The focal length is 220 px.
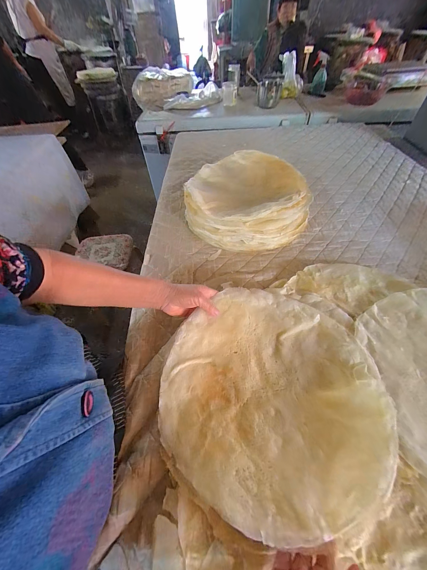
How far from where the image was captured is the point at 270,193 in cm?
65.8

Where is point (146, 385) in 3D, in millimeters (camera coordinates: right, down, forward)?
(-123, 183, 397)

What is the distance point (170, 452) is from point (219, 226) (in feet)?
1.588

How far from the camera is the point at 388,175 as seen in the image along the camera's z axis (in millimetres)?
811

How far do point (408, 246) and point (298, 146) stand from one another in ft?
2.298

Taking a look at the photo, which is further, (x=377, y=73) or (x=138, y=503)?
(x=377, y=73)

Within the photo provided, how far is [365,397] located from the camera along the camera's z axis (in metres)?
0.350

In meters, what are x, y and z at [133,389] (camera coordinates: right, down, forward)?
(-0.149, 0.194, 0.405)

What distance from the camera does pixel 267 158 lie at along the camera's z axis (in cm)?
72.2

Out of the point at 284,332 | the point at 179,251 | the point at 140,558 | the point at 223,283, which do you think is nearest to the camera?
the point at 140,558

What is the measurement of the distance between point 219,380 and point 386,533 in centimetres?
27.9

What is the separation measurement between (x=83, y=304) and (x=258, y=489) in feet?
1.226

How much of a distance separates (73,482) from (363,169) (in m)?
1.149

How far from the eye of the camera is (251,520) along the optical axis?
26.2 centimetres

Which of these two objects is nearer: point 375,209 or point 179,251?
point 179,251

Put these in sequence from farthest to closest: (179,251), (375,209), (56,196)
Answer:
(56,196), (375,209), (179,251)

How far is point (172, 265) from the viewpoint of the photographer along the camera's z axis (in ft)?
1.916

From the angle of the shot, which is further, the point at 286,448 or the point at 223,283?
the point at 223,283

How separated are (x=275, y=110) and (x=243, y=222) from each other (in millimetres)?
1080

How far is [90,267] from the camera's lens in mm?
359

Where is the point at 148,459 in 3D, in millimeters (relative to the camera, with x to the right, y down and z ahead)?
(-100, 267, 333)

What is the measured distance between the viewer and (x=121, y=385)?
0.388 meters

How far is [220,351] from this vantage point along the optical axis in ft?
1.351
